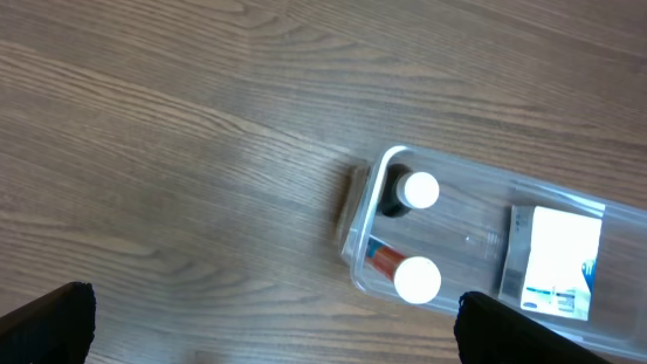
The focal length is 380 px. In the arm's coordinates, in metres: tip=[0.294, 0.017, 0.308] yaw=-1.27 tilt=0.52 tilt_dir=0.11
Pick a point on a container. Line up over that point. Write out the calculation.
Container: at (453, 233)
Where the gripper would land: (242, 218)
Gap right in the picture ≈ 0.238 m
Gap up in the picture ≈ -0.016 m
Picture right, in the arm's axes = (cos(yaw), sin(yaw)) = (cos(-1.27), sin(-1.27)) = (0.296, -0.955)
Picture up, in the arm's axes = (-sin(yaw), cos(yaw)) = (0.955, 0.296)
Move = gap right × picture right + gap up × picture up = 0.238 × (0.296, -0.955) + (-0.016) × (0.955, 0.296) = (0.055, -0.232) m
Target = tip + move = (0.294, 0.017) + (0.055, -0.232) = (0.349, -0.215) m
Length of the move = √(0.055² + (-0.232)²) = 0.238 m
Lined up before moving (within 0.02 m)? 0.238 ≥ 0.02, so no
